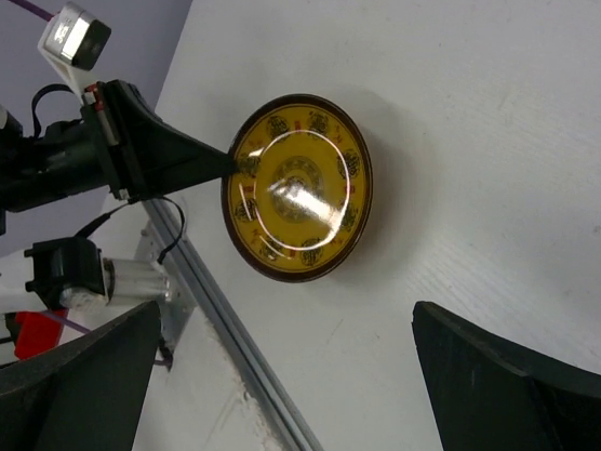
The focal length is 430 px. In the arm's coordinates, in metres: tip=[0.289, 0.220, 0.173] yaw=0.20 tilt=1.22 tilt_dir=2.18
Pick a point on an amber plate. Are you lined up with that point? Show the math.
Amber plate: at (297, 198)
Spot straight below the gripper: (498, 316)
Error right in the picture ≈ -0.129 m
Error up in the picture ≈ 0.099 m
Picture right, in the arm's axes = (cos(yaw), sin(yaw)) = (cos(0.20), sin(0.20)) = (0.980, 0.199)
Picture up, in the arm's axes = (-sin(yaw), cos(yaw)) = (-0.199, 0.980)
Move = error right · picture right + error up · picture up = -0.129 · (0.980, 0.199) + 0.099 · (-0.199, 0.980) = (-0.146, 0.071) m
New position = tip + move = (0.289, 0.220) + (-0.146, 0.071) = (0.143, 0.291) m
Distance to move = √((-0.146)² + 0.071²) = 0.162 m
Lined up (within 0.02 m)? 0.162 ≥ 0.02, so no
